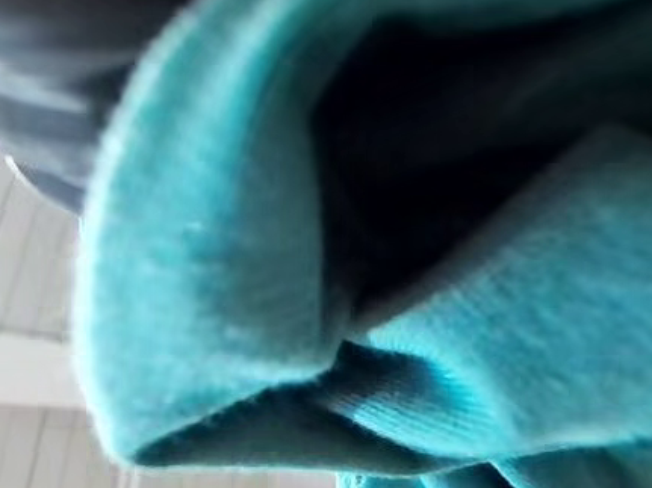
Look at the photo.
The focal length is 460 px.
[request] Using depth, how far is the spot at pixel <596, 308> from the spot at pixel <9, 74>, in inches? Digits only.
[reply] 3
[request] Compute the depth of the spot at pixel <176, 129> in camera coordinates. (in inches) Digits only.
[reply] 2
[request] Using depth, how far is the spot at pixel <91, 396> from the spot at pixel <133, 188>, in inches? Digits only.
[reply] 1
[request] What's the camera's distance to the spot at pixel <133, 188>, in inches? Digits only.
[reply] 2
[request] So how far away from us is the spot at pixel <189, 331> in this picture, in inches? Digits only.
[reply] 2
